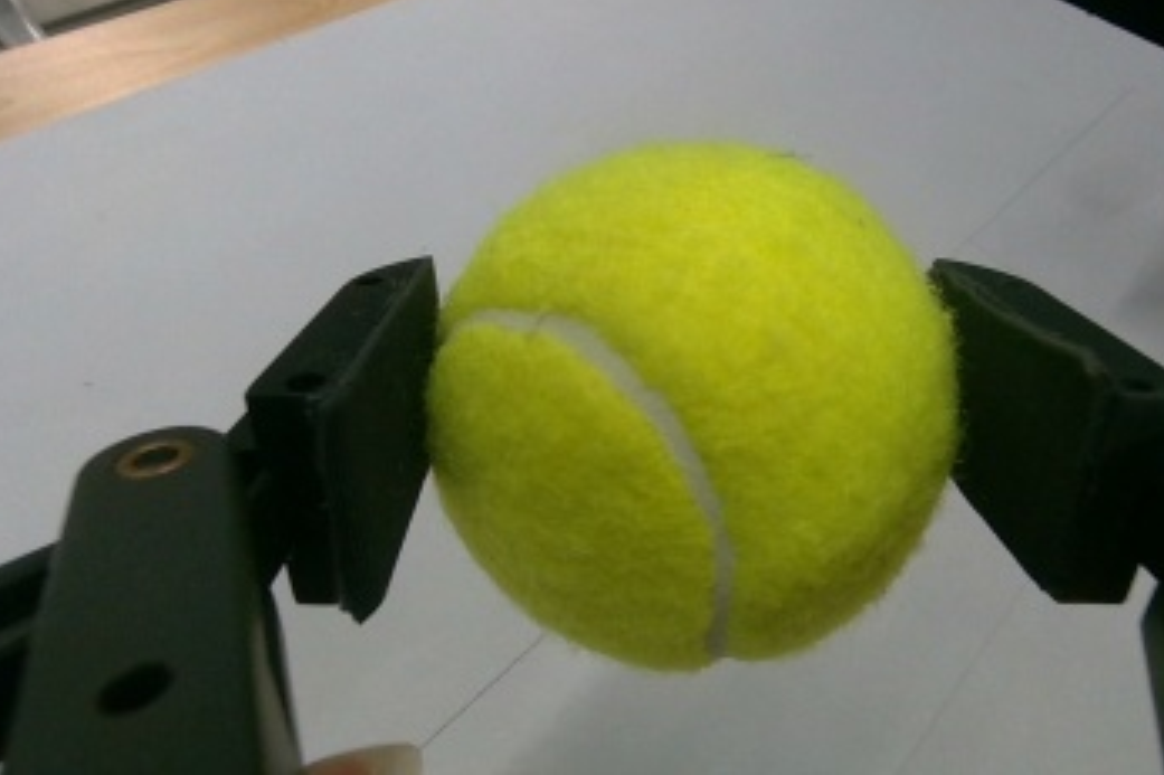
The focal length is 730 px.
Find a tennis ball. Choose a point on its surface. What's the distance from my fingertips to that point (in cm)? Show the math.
Where the fingertips would meet: at (665, 341), depth: about 10.8 cm
Tennis ball: at (689, 397), depth: about 7.7 cm
Ahead = object depth - fingertip depth = 7.7 - 10.8 = -3.1 cm
Right of the fingertips: about 0.1 cm
Down from the fingertips: about 0.7 cm
Total distance = sqrt(ahead^2 + right^2 + down^2) = sqrt((-3.1)^2 + 0.1^2 + 0.7^2) = 3.2 cm
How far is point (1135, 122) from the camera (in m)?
0.39
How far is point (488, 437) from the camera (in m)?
0.09
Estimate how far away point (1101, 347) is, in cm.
8.3
